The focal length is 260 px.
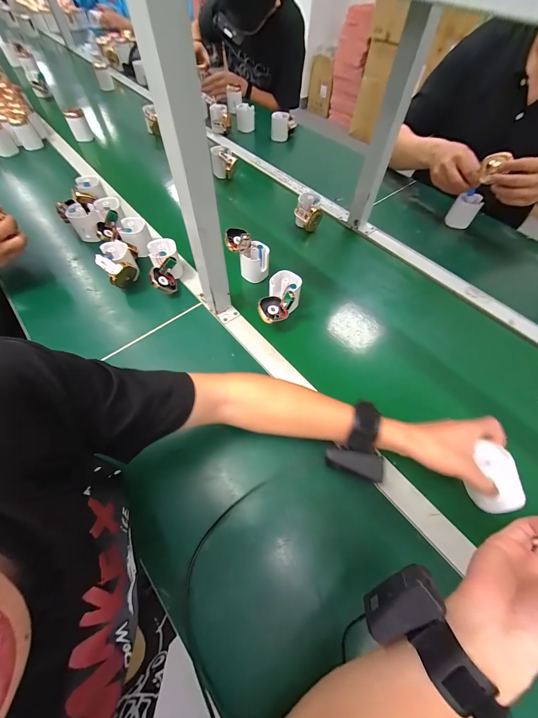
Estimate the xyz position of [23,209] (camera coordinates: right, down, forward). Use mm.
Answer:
(-950, -577, 1021)

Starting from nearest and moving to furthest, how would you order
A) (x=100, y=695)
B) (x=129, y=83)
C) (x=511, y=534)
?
(x=100, y=695), (x=511, y=534), (x=129, y=83)

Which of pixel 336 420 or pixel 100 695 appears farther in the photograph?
pixel 336 420

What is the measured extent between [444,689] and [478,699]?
0.069ft

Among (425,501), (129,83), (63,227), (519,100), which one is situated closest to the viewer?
(425,501)

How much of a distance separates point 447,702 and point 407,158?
107.4 centimetres

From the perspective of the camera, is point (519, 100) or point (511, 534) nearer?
point (511, 534)

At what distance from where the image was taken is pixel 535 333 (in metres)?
0.542

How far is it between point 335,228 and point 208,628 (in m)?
0.817

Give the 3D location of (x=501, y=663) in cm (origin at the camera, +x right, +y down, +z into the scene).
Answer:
(17.0, 22.2, 19.3)

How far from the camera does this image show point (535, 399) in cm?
49.3

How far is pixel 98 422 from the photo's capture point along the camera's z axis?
0.236 m

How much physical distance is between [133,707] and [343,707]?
18.1cm

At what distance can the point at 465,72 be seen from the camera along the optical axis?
2.309 ft

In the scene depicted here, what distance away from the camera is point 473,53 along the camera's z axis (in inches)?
26.64

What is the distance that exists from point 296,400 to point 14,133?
1307 mm

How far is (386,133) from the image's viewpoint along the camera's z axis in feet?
1.693

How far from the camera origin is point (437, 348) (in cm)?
58.1

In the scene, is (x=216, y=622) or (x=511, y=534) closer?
(x=511, y=534)

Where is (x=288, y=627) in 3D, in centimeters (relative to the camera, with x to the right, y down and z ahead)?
(2.4, 32.2, 31.8)

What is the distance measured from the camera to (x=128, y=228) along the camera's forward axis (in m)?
0.585

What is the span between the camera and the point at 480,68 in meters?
0.681

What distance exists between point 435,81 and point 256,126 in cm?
57.7
